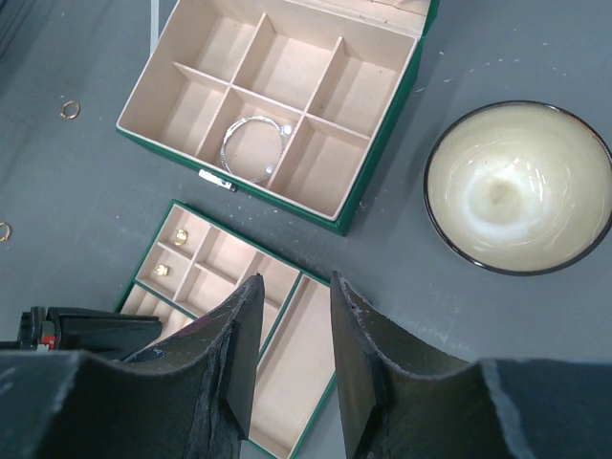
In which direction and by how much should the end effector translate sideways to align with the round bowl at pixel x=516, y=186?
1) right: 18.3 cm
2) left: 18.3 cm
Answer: 1)
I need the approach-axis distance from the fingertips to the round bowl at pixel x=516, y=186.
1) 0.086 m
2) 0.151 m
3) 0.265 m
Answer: 2)
